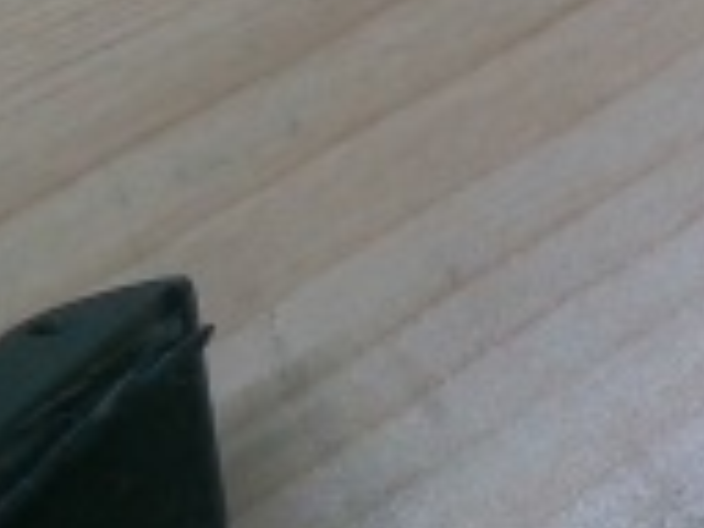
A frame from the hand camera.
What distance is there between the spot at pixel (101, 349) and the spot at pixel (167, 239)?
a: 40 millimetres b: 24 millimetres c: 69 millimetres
a: 40 millimetres
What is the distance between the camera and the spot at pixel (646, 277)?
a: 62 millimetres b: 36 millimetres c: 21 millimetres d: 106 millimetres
d: 106 millimetres
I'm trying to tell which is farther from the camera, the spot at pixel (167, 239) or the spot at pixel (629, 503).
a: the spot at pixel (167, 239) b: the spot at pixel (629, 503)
a: the spot at pixel (167, 239)
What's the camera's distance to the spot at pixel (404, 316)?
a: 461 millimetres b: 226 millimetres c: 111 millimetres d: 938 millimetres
c: 111 millimetres
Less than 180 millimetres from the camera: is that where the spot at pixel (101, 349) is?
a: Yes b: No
a: Yes
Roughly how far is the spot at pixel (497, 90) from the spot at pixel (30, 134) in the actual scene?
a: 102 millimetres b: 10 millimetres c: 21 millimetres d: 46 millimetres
d: 46 millimetres
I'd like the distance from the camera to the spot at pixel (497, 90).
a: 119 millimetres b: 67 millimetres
a: 119 millimetres
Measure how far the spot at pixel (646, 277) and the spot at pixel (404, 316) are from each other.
22 millimetres
